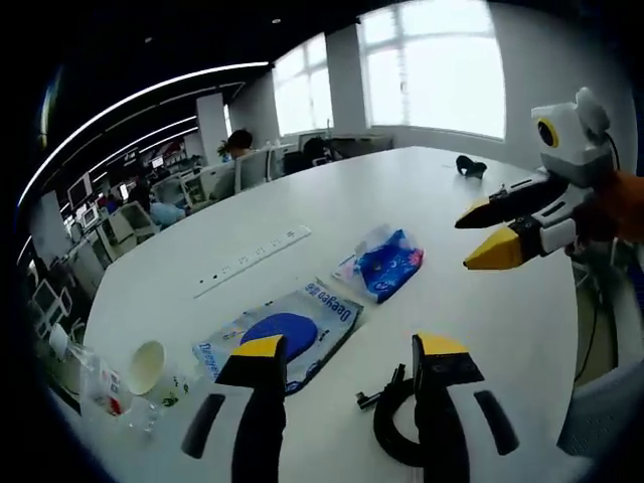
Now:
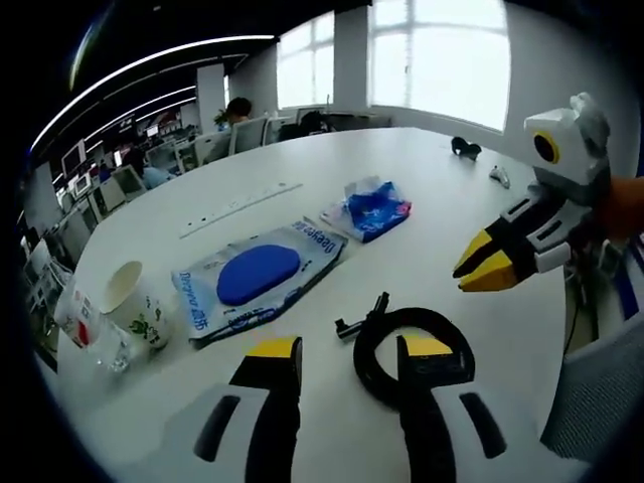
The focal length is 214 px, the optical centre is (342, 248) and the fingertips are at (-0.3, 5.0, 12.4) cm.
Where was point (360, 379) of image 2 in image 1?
[380, 444]
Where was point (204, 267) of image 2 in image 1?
[223, 337]
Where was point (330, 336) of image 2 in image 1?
[352, 408]
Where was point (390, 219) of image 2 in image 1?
[403, 273]
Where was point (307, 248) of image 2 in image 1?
[322, 316]
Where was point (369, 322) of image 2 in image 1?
[387, 392]
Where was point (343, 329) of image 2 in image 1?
[364, 401]
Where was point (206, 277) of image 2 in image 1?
[226, 348]
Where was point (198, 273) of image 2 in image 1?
[218, 343]
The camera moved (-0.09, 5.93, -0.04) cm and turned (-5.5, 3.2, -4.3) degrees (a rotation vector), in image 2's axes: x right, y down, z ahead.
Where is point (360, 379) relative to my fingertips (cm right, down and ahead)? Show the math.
Match in image 1: (380, 444)
Lens distortion: too large to triangulate
Depth by eye ≈ 15.3 cm
Right of the camera ≈ 1.5 cm
Down from the camera ≈ 10.9 cm
Offset = (right, down, depth) − fingertips = (1.5, 10.9, 15.3) − (-0.3, 5.0, 12.4) = (1.8, 5.9, 2.9) cm
Between the fingers? no
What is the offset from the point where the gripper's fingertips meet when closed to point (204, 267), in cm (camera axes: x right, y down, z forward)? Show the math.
Match in image 1: (223, 337)
Lens distortion: too large to triangulate
Depth by eye ≈ 23.5 cm
Right of the camera ≈ -18.0 cm
Down from the camera ≈ 2.4 cm
Offset = (right, down, depth) − fingertips = (-18.0, 2.4, 23.5) − (-0.3, 5.0, 12.4) = (-17.7, -2.6, 11.1) cm
Between the fingers? no
